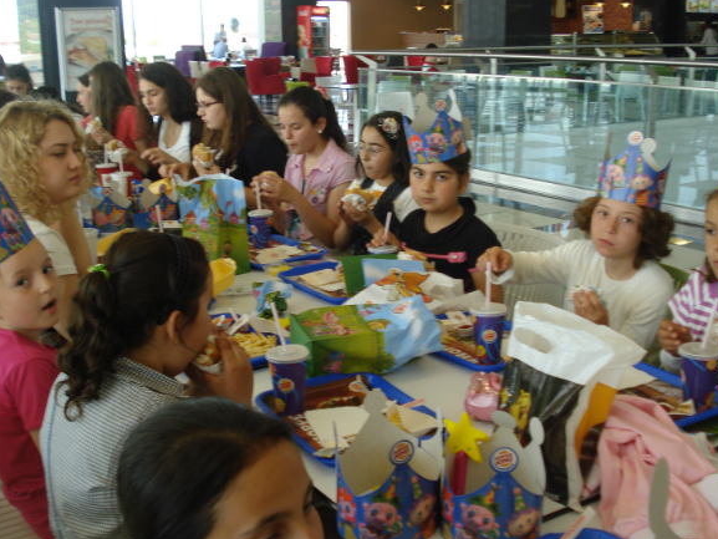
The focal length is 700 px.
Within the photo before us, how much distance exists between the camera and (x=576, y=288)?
1.89m

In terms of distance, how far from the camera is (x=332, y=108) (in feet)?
11.0

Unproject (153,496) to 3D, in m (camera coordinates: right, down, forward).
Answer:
(-0.22, 0.24, 0.75)

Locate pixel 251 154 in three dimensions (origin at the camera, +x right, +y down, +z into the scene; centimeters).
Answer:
(-53, -57, 345)

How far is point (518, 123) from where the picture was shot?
5341mm

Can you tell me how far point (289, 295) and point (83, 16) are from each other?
666 cm

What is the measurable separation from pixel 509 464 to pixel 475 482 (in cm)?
12

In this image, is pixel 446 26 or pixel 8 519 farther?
pixel 446 26

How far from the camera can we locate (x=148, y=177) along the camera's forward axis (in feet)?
12.5

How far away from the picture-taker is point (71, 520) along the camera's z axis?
1.15 metres

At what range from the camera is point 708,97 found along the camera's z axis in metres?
4.06

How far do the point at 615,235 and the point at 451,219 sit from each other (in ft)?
2.19

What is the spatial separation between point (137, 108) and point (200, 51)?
8824 millimetres

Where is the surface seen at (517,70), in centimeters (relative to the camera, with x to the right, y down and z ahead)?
(147, -185, 648)

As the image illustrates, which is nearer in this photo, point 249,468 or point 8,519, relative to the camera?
point 249,468

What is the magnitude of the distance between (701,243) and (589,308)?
2.95 metres

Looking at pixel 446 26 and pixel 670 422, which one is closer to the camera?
pixel 670 422

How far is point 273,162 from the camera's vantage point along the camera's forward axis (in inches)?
136

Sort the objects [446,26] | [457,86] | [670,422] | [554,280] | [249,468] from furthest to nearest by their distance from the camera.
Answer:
[446,26] → [457,86] → [554,280] → [670,422] → [249,468]

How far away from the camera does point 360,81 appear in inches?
238

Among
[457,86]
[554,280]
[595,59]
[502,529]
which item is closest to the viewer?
[502,529]

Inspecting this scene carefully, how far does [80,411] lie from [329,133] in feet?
7.66

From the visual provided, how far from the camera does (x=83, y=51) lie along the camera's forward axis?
7451mm
